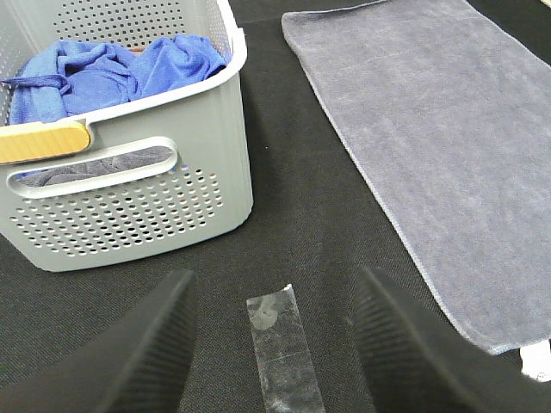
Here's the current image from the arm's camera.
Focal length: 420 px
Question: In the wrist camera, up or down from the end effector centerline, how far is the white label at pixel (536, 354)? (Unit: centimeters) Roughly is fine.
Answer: 18 centimeters down

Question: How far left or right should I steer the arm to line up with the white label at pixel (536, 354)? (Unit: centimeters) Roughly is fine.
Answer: 21 centimeters to the right

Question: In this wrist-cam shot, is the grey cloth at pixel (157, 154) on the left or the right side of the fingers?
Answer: Left

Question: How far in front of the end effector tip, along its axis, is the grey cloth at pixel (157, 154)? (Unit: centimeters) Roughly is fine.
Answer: About 22 centimeters

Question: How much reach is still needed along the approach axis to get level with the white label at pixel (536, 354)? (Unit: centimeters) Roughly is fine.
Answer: About 17 centimeters

